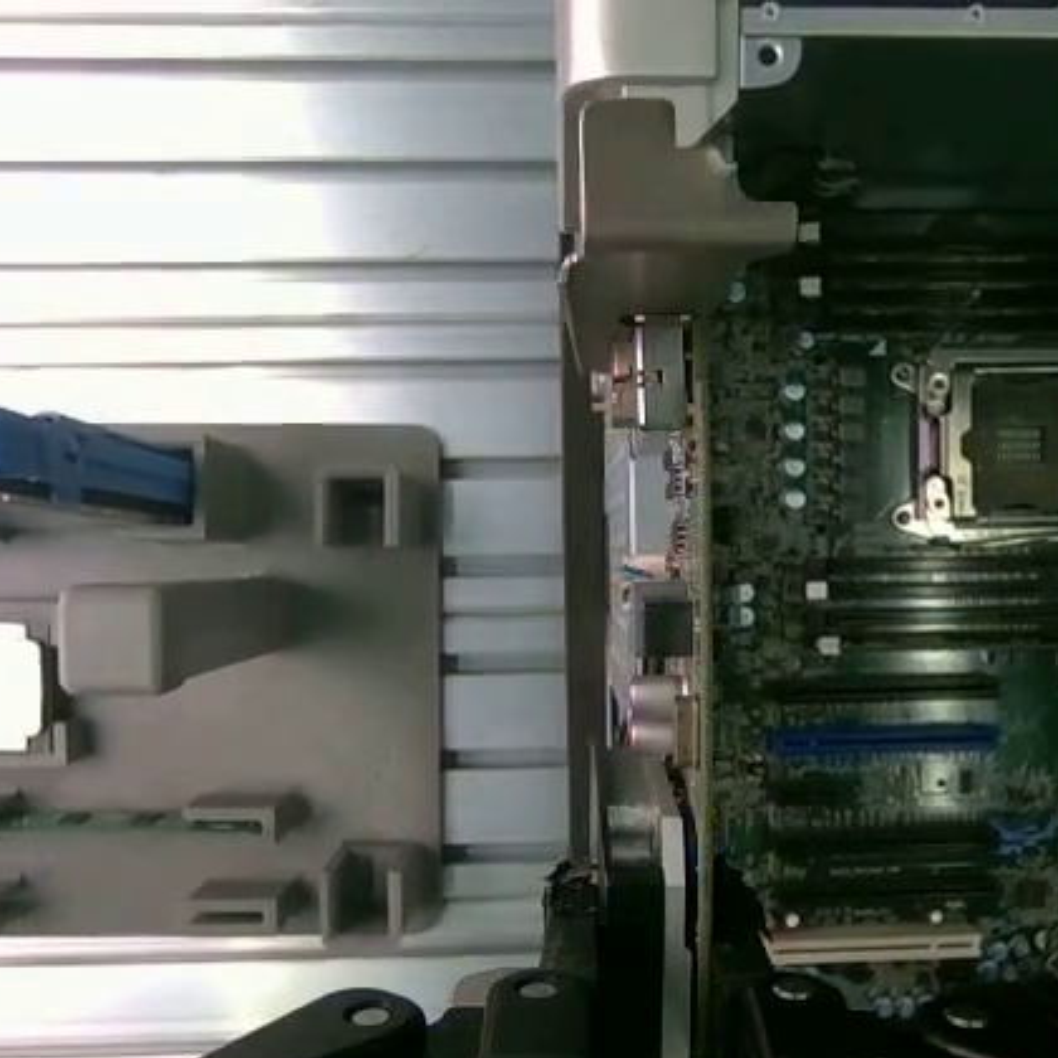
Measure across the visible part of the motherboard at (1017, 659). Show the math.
True size ≈ 30.2 cm
Opposite edges: (1015, 979), (1021, 218)
Size in pixels = √((1021 - 1015)² + (979 - 218)²) = 761 px
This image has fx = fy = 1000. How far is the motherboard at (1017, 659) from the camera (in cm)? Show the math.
Depth = focal length × true size / size in pixels = 1000 × 30.2 / 761 = 39.7 cm
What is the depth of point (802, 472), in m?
0.383
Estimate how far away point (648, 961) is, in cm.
13.1
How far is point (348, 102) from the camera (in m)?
0.394
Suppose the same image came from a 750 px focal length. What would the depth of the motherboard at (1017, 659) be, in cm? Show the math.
Depth = focal length × true size / size in pixels = 750 × 30.2 / 761 = 29.8 cm
